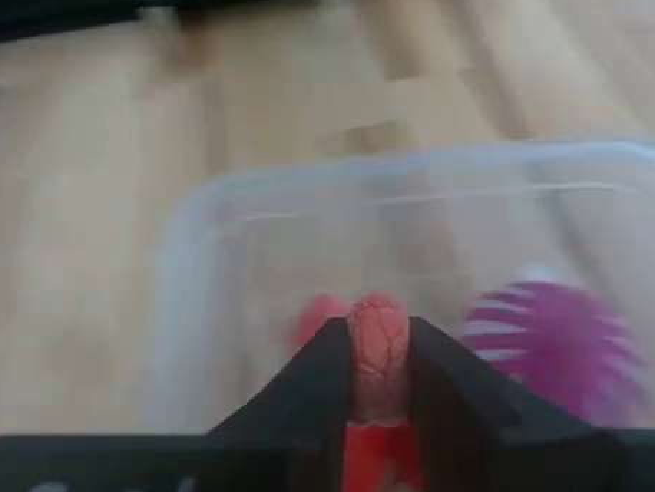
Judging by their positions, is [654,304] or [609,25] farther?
[609,25]

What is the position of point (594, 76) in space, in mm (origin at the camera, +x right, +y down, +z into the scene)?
(142, -90, 243)

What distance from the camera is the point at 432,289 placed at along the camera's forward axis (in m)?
0.184

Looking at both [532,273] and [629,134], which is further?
[629,134]

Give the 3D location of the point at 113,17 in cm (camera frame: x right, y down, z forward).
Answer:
(-13.6, -14.6, 29.8)

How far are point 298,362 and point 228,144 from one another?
17.5 centimetres

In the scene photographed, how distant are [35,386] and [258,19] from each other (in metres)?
0.234

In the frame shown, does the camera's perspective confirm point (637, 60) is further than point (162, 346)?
Yes

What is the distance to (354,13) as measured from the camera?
28.5 cm

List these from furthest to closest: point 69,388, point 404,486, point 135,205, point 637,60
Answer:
point 637,60
point 135,205
point 69,388
point 404,486

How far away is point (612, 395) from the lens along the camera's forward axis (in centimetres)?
12.1

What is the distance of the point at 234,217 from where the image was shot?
209 mm

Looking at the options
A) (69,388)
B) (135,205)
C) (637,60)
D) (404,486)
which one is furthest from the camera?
(637,60)

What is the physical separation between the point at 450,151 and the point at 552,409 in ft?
0.572

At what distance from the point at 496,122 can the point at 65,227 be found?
21.2cm

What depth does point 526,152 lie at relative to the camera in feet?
0.718

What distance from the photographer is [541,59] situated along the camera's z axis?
254 millimetres

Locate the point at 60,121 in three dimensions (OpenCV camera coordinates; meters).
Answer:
(-0.144, -0.067, 0.251)

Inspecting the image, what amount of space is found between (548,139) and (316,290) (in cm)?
13.6

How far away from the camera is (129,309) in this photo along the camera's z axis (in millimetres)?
189

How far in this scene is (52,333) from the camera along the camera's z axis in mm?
185

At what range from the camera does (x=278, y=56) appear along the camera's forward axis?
26.8 centimetres
